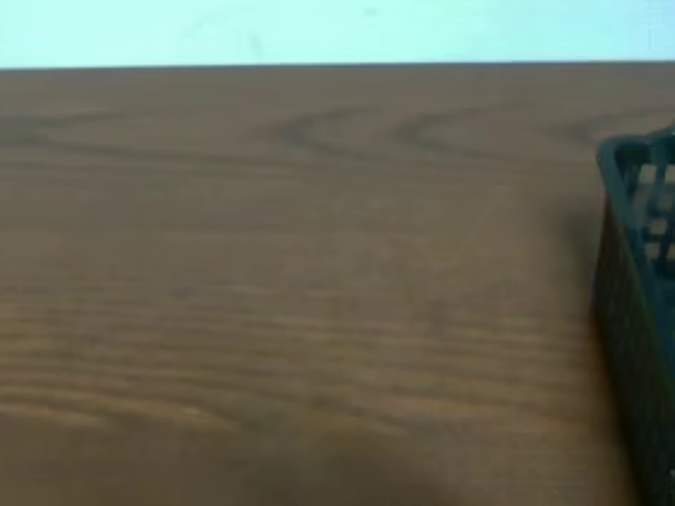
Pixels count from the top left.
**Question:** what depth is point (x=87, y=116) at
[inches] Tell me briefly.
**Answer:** Point (x=87, y=116) sits about 22.4 in away.

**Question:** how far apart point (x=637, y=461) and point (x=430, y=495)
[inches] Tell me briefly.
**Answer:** 3.5 in

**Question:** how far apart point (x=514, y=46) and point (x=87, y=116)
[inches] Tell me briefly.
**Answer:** roughly 13.0 in

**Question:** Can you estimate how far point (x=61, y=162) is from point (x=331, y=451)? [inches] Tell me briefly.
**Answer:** 11.7 in or so.

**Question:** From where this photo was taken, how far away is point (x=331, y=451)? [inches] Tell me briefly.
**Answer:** Estimated at 13.8 in.

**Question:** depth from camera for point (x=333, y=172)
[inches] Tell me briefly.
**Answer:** The depth is 20.2 in.

